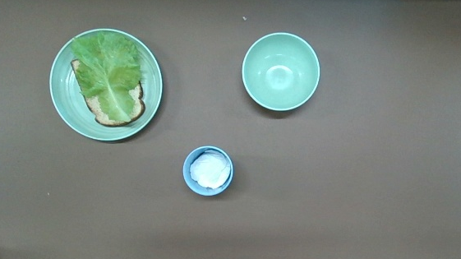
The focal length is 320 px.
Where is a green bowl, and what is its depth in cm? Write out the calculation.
Location: (280, 70)
Edges: (242, 71), (319, 71)
Span in the image = 319 − 242 = 77 px
True span ≈ 13.6 cm
Depth = focal length × true span ÷ span in the image = 320 × 13.6 ÷ 77 = 56.5 cm
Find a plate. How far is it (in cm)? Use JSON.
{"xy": [68, 100], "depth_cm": 57.8}
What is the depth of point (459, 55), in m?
0.616
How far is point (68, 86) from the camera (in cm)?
57.8
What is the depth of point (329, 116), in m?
0.613
